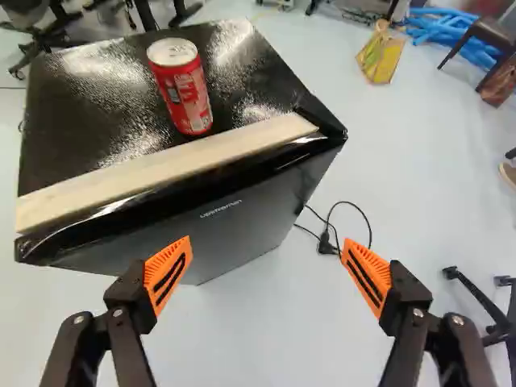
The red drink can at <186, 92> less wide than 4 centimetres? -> No.
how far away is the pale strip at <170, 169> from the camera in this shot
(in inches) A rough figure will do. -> 11 inches.
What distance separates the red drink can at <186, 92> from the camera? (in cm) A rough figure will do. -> 23 centimetres.
